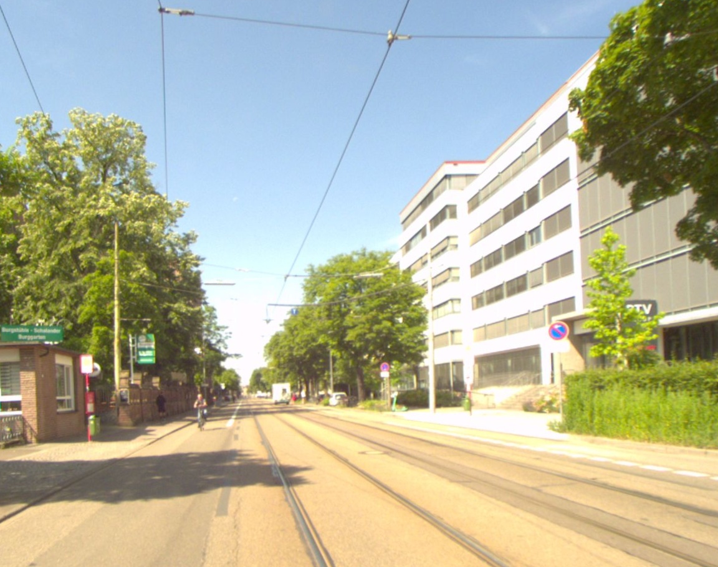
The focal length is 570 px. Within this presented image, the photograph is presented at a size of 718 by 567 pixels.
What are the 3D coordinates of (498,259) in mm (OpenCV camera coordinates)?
(11503, -1691, 52277)

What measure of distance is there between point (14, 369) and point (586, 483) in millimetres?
17637

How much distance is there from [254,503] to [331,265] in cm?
4010

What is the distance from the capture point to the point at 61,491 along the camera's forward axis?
926cm

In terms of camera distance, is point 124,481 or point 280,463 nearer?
point 124,481

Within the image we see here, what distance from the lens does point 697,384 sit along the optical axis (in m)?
19.1

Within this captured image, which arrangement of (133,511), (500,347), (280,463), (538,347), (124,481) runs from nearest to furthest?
(133,511), (124,481), (280,463), (538,347), (500,347)

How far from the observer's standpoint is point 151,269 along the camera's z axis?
3809 cm

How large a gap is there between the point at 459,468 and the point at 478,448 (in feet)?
10.9

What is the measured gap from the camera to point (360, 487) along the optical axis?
925 cm

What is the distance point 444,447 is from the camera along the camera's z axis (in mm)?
15374

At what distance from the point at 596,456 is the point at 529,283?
116 feet

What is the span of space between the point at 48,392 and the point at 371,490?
14715mm

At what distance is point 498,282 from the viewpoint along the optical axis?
52329 mm

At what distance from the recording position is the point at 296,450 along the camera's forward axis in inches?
603

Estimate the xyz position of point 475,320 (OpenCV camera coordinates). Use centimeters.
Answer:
(1070, 384, 5660)

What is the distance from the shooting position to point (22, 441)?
55.9 feet

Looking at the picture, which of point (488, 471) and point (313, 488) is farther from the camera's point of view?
point (488, 471)

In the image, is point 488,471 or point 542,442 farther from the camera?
point 542,442

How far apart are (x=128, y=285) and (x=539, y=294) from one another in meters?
29.7

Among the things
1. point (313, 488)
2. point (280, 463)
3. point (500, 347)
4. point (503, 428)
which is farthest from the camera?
point (500, 347)

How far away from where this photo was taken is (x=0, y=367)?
692 inches

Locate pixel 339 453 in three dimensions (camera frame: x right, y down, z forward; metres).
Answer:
(-0.53, 4.39, 14.28)
